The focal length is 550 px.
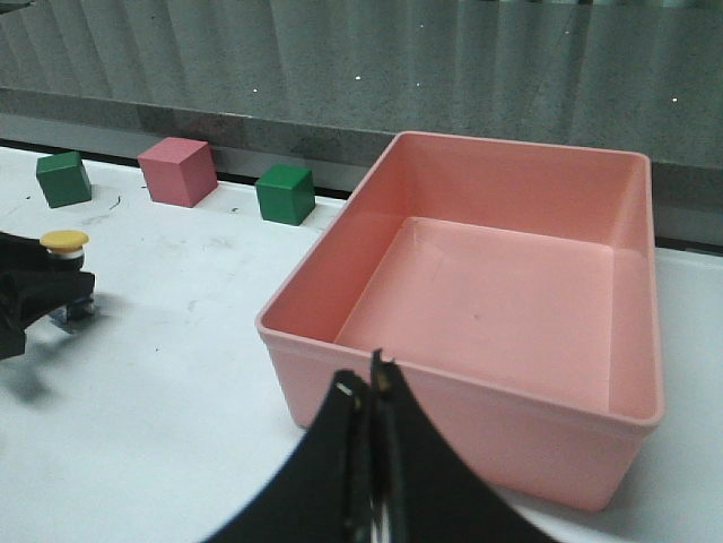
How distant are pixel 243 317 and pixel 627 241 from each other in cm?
35.3

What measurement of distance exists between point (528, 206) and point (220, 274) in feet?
1.062

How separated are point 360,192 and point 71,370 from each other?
11.45 inches

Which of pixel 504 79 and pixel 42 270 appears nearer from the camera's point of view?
pixel 42 270

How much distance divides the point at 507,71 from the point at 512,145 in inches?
8.95

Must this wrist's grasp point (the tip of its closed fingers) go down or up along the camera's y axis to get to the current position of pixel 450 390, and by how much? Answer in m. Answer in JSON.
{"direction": "down", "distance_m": 0.044}

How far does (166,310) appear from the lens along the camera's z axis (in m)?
0.533

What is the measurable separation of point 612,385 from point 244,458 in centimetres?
27.6

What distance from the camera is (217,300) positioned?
0.541 m

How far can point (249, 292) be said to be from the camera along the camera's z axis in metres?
0.547

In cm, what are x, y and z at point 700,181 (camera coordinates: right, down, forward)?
(31.5, -7.0, 51.6)

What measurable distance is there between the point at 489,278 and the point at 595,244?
123mm

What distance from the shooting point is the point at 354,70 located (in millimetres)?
756

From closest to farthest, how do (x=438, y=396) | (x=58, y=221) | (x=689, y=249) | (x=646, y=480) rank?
(x=438, y=396), (x=646, y=480), (x=689, y=249), (x=58, y=221)

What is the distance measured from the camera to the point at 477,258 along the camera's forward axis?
0.561 meters

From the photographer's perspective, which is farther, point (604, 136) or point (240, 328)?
point (604, 136)

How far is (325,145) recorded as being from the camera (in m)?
0.639

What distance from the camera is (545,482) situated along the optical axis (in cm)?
34.5

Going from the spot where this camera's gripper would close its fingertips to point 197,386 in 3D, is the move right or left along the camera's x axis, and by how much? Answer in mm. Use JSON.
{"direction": "left", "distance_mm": 134}

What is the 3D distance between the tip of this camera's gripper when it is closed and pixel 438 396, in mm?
223

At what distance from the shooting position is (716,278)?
521 mm

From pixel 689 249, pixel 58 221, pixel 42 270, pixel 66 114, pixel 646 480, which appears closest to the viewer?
pixel 646 480

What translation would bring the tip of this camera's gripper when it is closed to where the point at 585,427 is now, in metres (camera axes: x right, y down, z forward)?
(0.118, 0.058, 0.182)

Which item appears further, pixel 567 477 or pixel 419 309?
pixel 419 309

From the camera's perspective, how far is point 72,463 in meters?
0.405

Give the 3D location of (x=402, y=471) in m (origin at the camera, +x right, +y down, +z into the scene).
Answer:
(0.006, 0.029, 0.076)

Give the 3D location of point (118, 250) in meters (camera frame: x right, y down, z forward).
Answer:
(-0.266, -0.009, 0.620)
